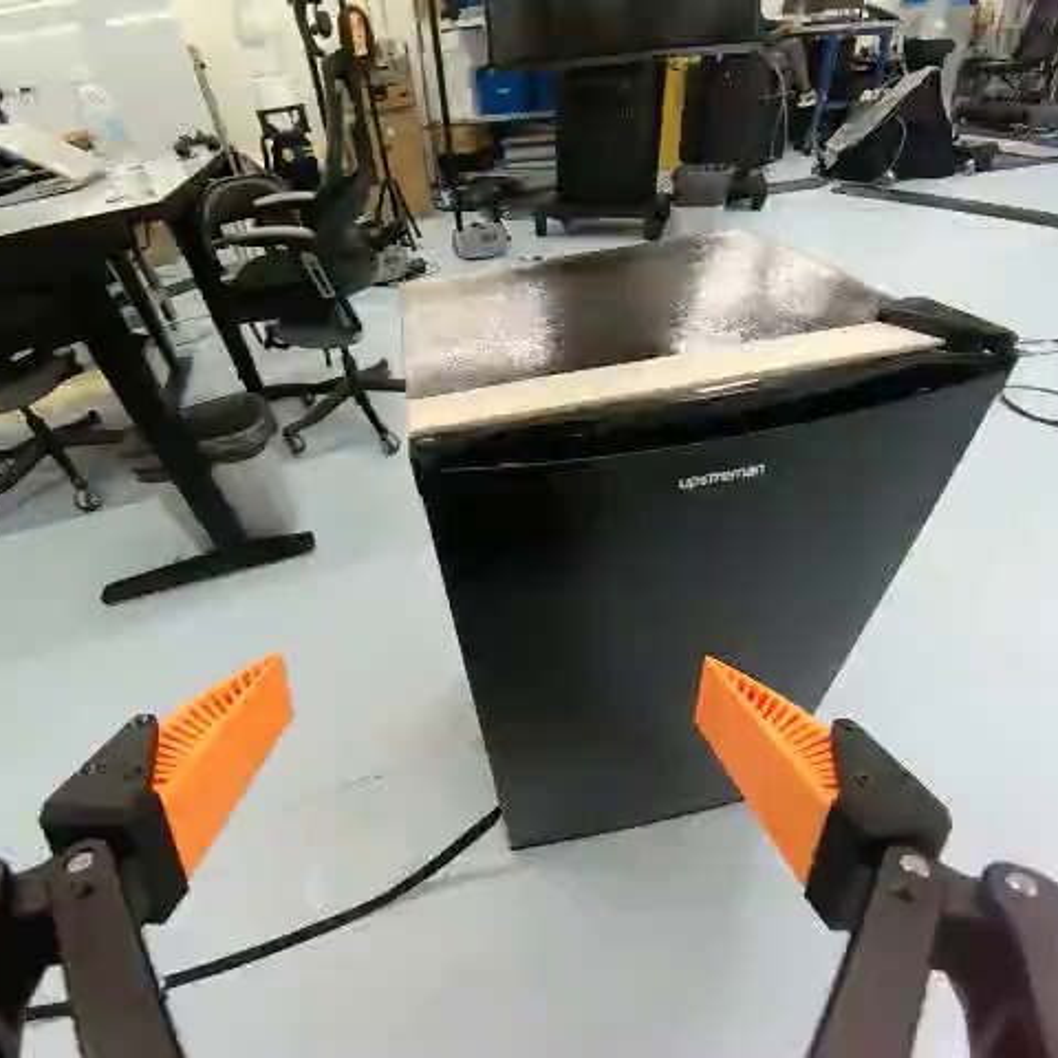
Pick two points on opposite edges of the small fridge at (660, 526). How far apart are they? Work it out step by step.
Real size ≈ 45.8 cm
Endpoints: (442, 571), (957, 467)
Size in the image = √((957 − 442)² + (571 − 467)²) = 525 px
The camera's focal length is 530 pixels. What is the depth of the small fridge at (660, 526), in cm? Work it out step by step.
Depth = focal length × real size / size in the image = 530 × 45.8 / 525 = 46.2 cm
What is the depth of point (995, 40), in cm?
519.6
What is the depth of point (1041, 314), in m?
2.26
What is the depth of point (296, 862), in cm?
90.6
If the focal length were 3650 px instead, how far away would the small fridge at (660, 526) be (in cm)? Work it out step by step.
Depth = focal length × real size / size in the image = 3650 × 45.8 / 525 = 318.4 cm
